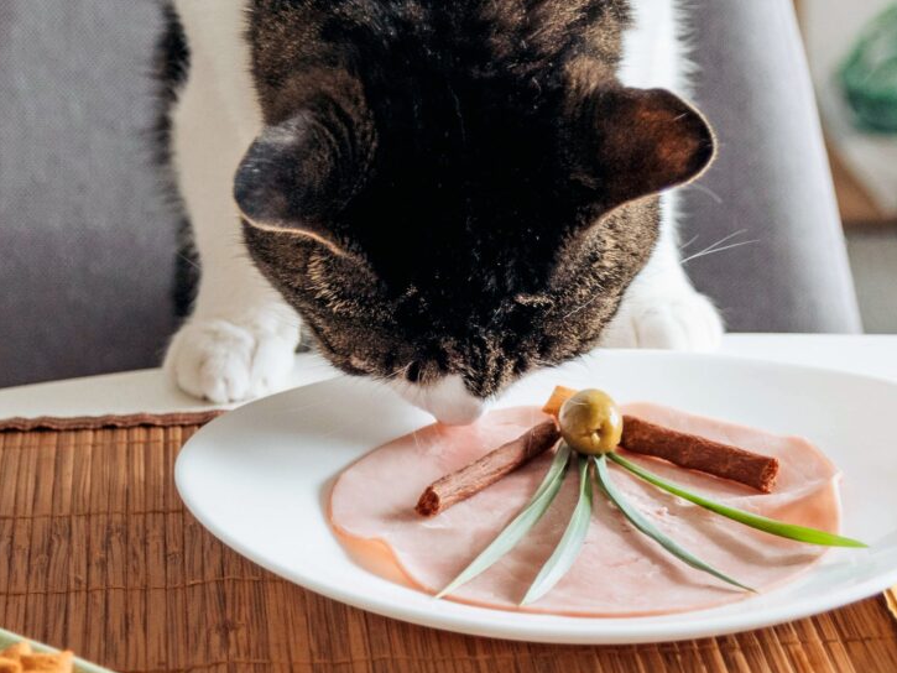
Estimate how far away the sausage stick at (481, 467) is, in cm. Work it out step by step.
Edges: (415, 508), (557, 430)
True size ≈ 7.4 cm
Size in pixels = √((557 - 415)² + (508 - 430)²) = 162 px
Focal length ≈ 1980 px
Depth = focal length · true size / size in pixels = 1980 · 7.4 / 162 = 90.4 cm
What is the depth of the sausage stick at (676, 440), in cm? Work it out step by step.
Edges: (546, 403), (775, 480)
True size ≈ 11.0 cm
Size in pixels = √((775 - 546)² + (480 - 403)²) = 242 px
Depth = focal length · true size / size in pixels = 1980 · 11.0 / 242 = 90.0 cm
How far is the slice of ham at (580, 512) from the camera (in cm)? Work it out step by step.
Edges: (327, 509), (840, 509)
True size ≈ 22.2 cm
Size in pixels = 840 - 327 = 513 px
Depth = focal length · true size / size in pixels = 1980 · 22.2 / 513 = 85.7 cm
